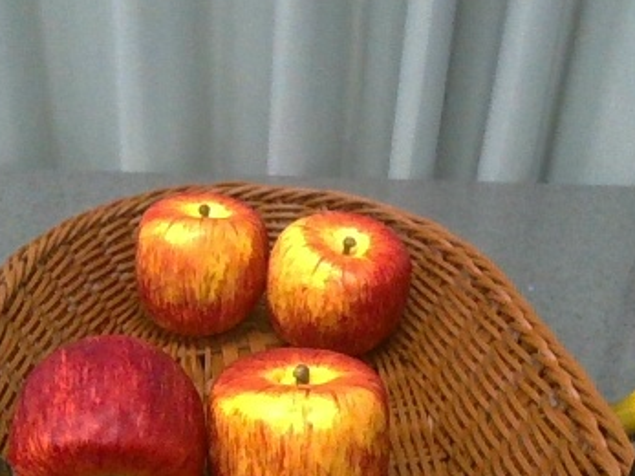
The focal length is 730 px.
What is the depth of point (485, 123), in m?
0.657
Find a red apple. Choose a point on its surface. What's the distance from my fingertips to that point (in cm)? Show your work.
Where the fingertips would meet: pixel (306, 466), depth: about 10.2 cm
Red apple: pixel (200, 260), depth: about 35.6 cm
Ahead = object depth - fingertip depth = 35.6 - 10.2 = 25.4 cm
Right of the fingertips: about -2.9 cm
Down from the fingertips: about -4.7 cm
Total distance = sqrt(ahead^2 + right^2 + down^2) = sqrt(25.4^2 + (-2.9)^2 + (-4.7)^2) = 26.0 cm
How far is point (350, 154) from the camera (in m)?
0.689
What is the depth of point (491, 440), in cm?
29.1
